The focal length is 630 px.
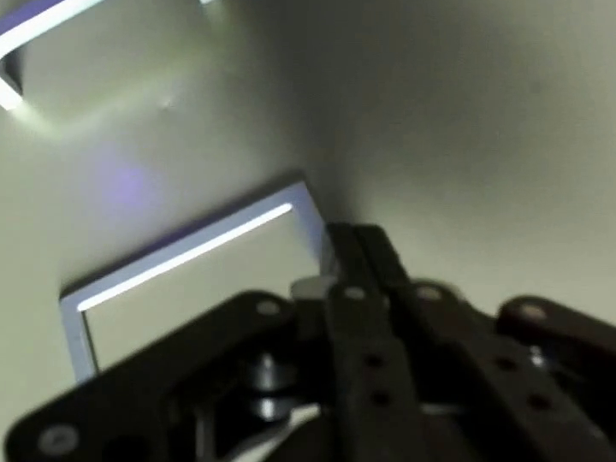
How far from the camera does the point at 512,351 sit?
0.349 ft

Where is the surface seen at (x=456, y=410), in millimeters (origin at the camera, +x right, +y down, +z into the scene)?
(23, 28, 103)

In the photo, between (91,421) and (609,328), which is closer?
(91,421)

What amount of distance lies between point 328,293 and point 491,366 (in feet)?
0.124

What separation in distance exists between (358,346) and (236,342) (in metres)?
0.021

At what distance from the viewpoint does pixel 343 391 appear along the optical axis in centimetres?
9.2

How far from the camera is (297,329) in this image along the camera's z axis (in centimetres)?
12.2

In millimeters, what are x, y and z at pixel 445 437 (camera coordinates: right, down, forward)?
(19, 29, 94)

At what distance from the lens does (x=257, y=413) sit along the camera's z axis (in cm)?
12.4

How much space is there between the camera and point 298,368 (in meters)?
0.125

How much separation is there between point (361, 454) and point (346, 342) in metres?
0.028

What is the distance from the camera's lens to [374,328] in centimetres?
11.4

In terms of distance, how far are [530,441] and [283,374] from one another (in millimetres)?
50

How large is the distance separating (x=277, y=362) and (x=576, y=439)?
2.09 inches

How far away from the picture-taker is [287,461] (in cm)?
8.7

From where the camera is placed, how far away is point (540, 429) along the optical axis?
0.087m

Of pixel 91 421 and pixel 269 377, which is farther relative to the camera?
pixel 269 377

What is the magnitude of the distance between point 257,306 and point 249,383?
0.016m

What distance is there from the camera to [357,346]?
4.07 inches

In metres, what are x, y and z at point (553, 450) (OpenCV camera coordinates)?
(0.030, 0.027, 0.082)
